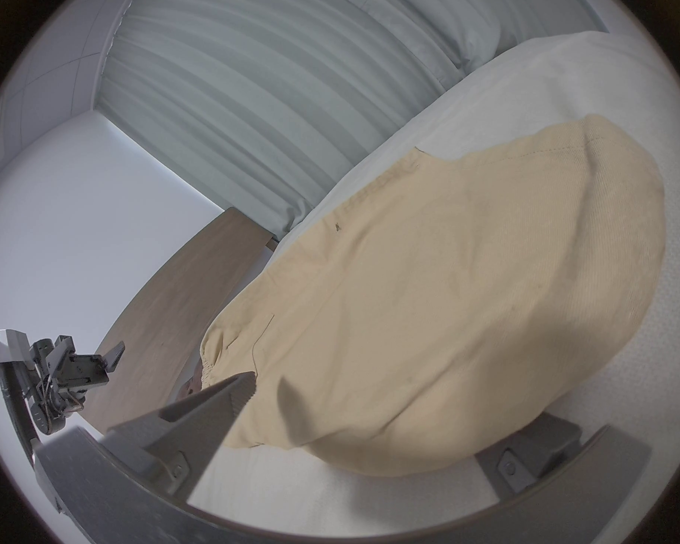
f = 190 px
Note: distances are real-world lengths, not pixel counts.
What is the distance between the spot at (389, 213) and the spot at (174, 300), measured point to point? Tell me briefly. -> Around 1.064 m, point to point.
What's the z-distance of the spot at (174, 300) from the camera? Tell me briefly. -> 0.769 m, roughly.
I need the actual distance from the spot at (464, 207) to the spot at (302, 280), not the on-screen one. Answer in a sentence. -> They're about 0.186 m apart.
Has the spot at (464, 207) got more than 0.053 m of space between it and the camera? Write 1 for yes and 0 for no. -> 1
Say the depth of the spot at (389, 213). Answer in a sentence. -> That's 0.181 m.
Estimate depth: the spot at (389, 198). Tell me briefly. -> 0.193 m, roughly.
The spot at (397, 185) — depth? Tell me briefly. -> Around 0.195 m.
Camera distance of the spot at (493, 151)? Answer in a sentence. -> That's 0.119 m.
